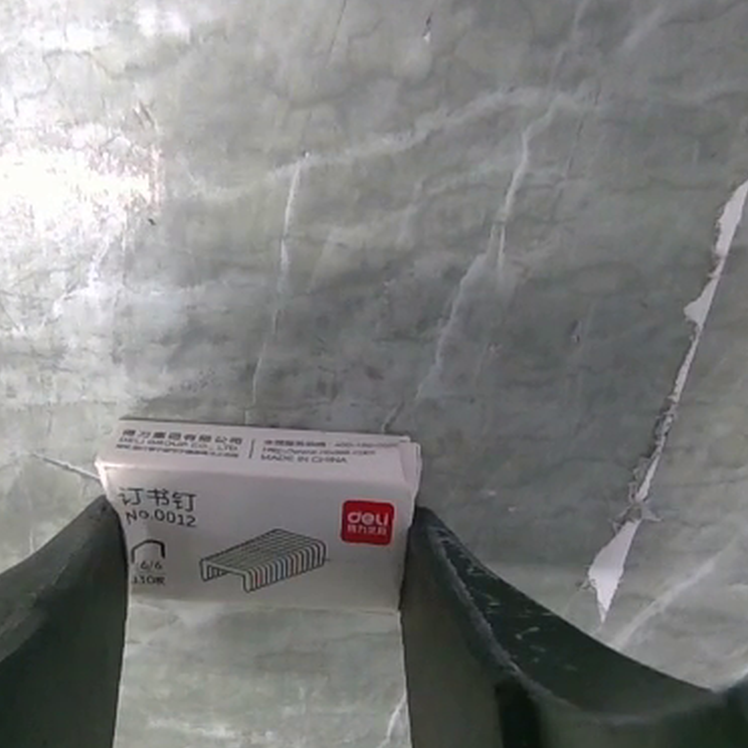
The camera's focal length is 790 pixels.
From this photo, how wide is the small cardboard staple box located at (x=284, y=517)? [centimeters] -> roughly 3.3 cm
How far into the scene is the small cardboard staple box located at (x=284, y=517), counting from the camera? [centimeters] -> That's 13.4 cm.
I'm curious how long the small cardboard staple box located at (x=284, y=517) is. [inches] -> It's about 2.0 in long.
